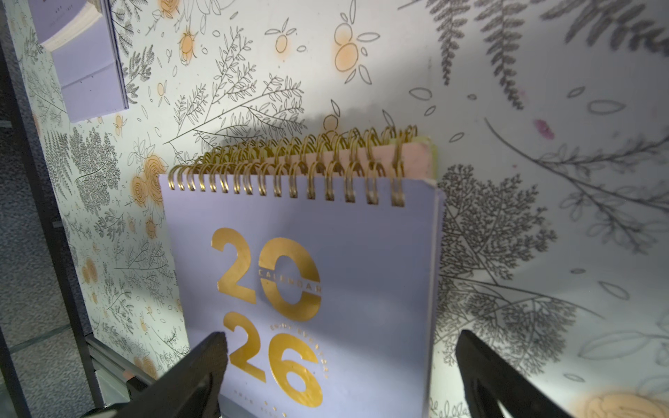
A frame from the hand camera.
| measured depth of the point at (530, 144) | 88 mm |
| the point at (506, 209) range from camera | 95 mm |
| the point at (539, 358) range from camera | 99 mm |
